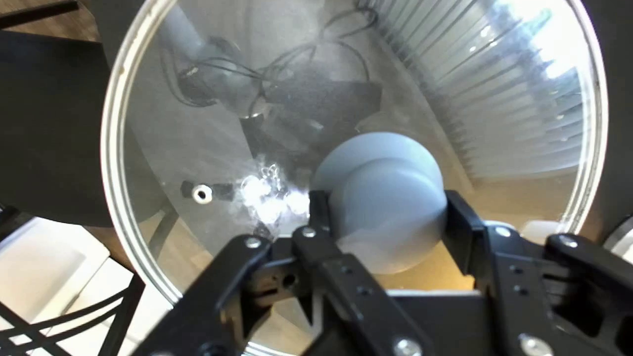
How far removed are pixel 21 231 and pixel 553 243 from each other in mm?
1714

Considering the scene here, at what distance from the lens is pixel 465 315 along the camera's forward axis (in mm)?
89

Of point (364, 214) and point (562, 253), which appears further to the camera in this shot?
point (364, 214)

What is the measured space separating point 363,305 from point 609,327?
0.08 meters

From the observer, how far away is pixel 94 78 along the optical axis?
2.173 ft

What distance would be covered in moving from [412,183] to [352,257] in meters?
0.06

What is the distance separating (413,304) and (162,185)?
16.5 cm

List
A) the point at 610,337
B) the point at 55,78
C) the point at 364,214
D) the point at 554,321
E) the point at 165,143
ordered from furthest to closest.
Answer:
the point at 55,78, the point at 165,143, the point at 364,214, the point at 610,337, the point at 554,321

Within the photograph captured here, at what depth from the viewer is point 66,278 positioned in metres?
1.44

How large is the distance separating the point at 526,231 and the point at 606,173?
0.708 feet

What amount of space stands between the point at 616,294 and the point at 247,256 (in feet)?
0.34

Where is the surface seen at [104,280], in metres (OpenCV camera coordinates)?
(-0.935, 0.439, 1.582)

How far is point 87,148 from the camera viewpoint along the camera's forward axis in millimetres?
736

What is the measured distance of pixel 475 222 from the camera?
0.14 metres

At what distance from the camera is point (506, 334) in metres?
0.07

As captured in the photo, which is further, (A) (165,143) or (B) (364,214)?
(A) (165,143)

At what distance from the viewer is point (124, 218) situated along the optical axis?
19.6 cm

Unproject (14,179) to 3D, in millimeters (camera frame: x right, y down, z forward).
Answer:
(-667, -1, 797)

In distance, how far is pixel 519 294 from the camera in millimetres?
87

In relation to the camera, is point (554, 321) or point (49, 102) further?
point (49, 102)

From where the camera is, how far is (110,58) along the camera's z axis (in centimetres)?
35.4

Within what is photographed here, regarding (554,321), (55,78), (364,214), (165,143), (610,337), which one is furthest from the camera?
(55,78)

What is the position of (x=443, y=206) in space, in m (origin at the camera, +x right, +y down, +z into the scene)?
(0.052, 0.012, 0.152)
